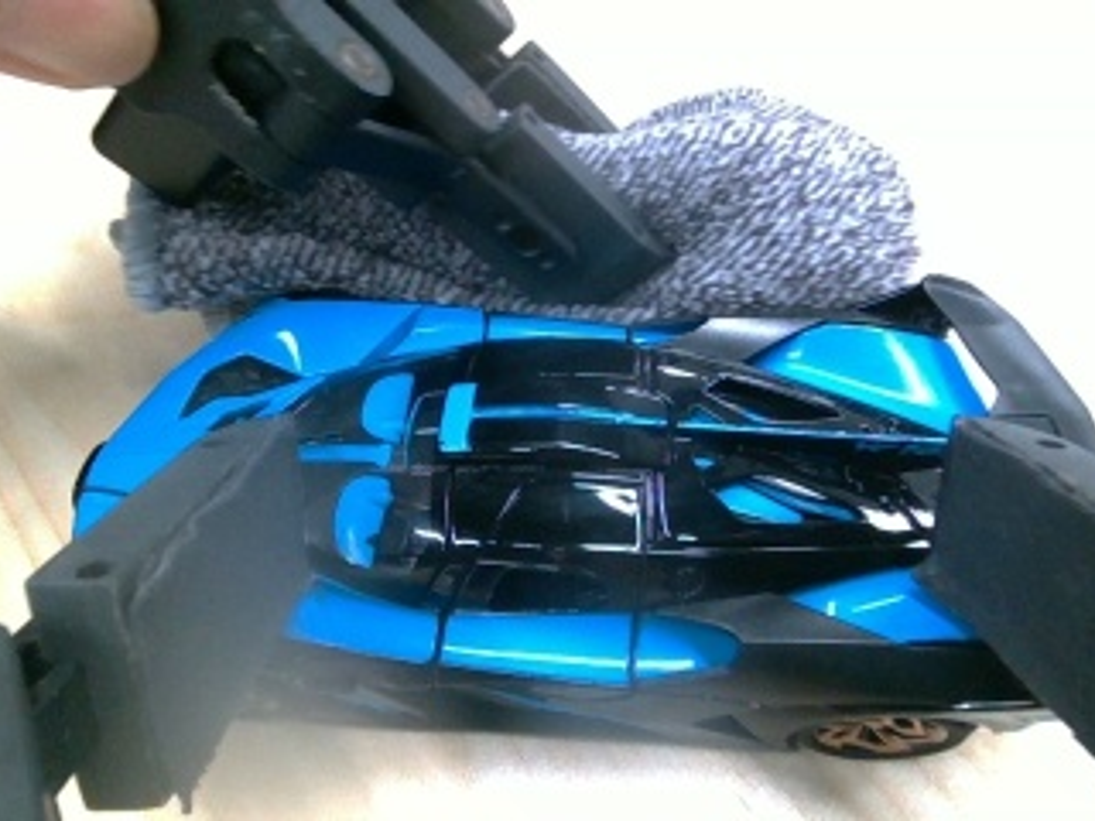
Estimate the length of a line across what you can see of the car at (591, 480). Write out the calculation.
True size ≈ 6.1 cm
Edges: (586, 323), (599, 727)
Size in pixels = √((599 − 586)² + (727 − 323)²) = 404 px
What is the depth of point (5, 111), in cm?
21.7
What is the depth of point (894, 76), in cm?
23.2
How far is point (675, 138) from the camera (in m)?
0.124
